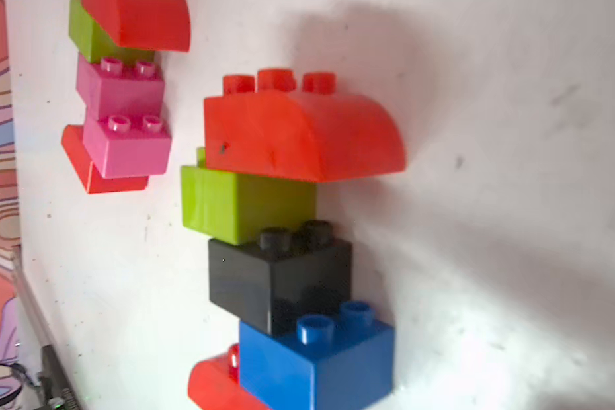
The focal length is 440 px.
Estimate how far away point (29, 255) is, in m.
0.56
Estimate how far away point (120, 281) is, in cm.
30.5
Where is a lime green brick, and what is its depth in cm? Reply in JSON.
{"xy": [234, 205], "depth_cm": 13.0}
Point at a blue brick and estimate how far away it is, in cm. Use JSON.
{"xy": [317, 373], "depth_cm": 11.2}
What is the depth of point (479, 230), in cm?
10.4
